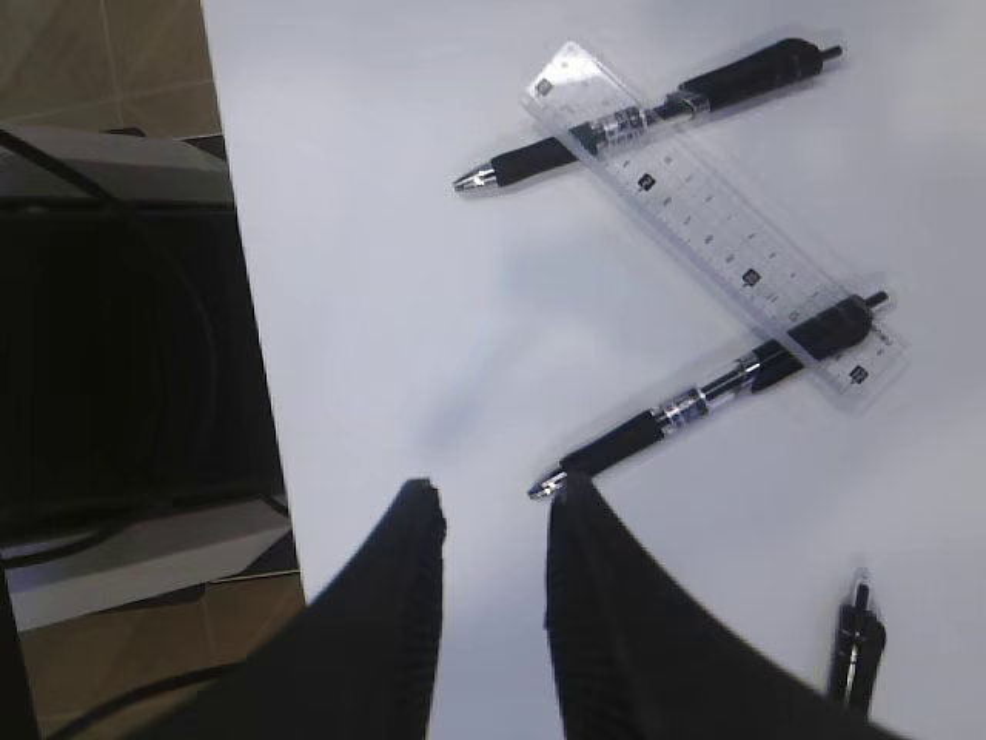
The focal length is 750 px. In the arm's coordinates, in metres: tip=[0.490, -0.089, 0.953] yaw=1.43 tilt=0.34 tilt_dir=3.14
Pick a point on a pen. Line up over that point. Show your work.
Pen: at (792, 60)
Where the gripper would land: (502, 368)
Gap right in the picture ≈ 0.105 m
Gap up in the picture ≈ 0.112 m
Picture right, in the arm's axes = (cos(yaw), sin(yaw)) = (cos(1.43), sin(1.43)) = (0.140, 0.990)
Picture up, in the arm's axes = (-sin(yaw), cos(yaw)) = (-0.990, 0.140)
Move = gap right × picture right + gap up × picture up = 0.105 × (0.140, 0.990) + 0.112 × (-0.990, 0.140) = (-0.096, 0.120) m
Goal = tip + move = (0.490, -0.089) + (-0.096, 0.120) = (0.394, 0.031) m
Distance to move = √((-0.096)² + 0.120²) = 0.154 m
Lined up to begin with (within 0.02 m)? 0.154 ≥ 0.02, so no
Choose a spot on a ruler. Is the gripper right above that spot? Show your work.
Ruler: at (697, 215)
Where the gripper would land: (502, 368)
Gap right in the picture ≈ 0.071 m
Gap up in the picture ≈ 0.056 m
Picture right, in the arm's axes = (cos(yaw), sin(yaw)) = (cos(1.43), sin(1.43)) = (0.140, 0.990)
Picture up, in the arm's axes = (-sin(yaw), cos(yaw)) = (-0.990, 0.140)
Move = gap right × picture right + gap up × picture up = 0.071 × (0.140, 0.990) + 0.056 × (-0.990, 0.140) = (-0.045, 0.078) m
Goal = tip + move = (0.490, -0.089) + (-0.045, 0.078) = (0.445, -0.011) m
Distance to move = √((-0.045)² + 0.078²) = 0.090 m
Lined up (within 0.02 m)? 0.090 ≥ 0.02, so no
